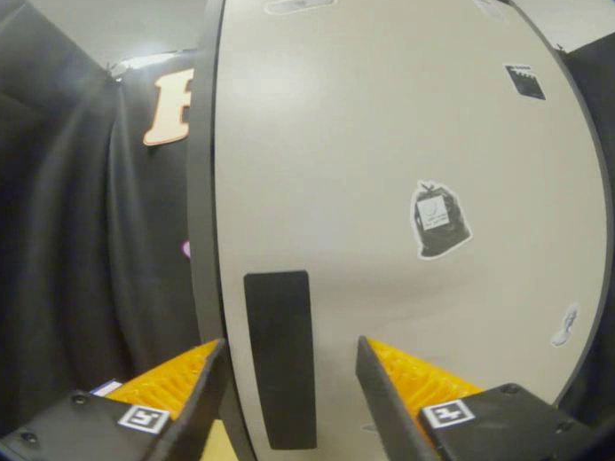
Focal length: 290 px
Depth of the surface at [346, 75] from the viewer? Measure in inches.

6.2 in.

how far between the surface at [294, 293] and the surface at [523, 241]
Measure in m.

0.153 m.

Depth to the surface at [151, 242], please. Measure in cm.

72.4 cm.

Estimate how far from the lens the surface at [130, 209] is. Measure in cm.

73.6 cm.

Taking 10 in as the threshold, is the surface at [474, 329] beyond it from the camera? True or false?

False.

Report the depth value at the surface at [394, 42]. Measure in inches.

6.2 in.

